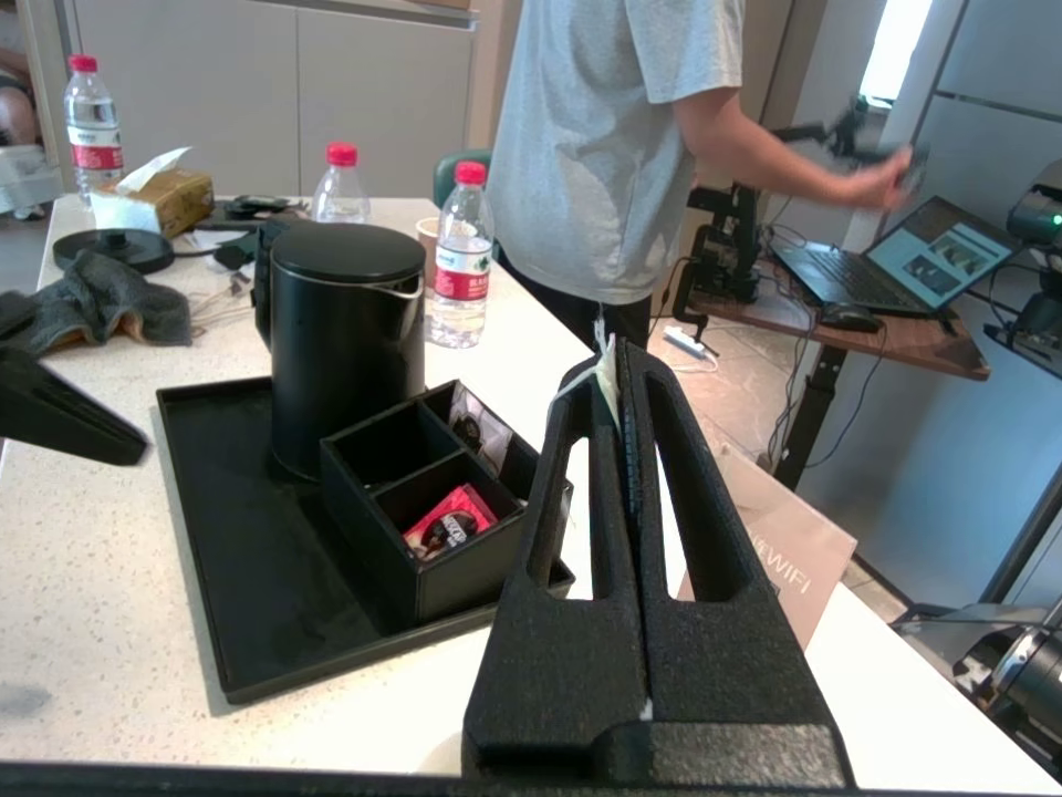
<question>What distance separates the kettle near [336, 297] from the black tray near [302, 618]? No need to be exact. Tell me briefly.</question>
<answer>About 23 cm apart.</answer>
<question>What's the end-to-end length of the kettle near [336, 297]? No need to be exact. Tell me briefly.</question>
<answer>Somewhere around 17 cm.</answer>
<question>the kettle near [336, 297] how wide
No need to be exact. Tell me briefly.</question>
<answer>About 12 cm.</answer>
<question>distance from camera to the kettle near [336, 297]? No need to be exact. Answer in a sentence.</question>
<answer>It's 52 cm away.</answer>
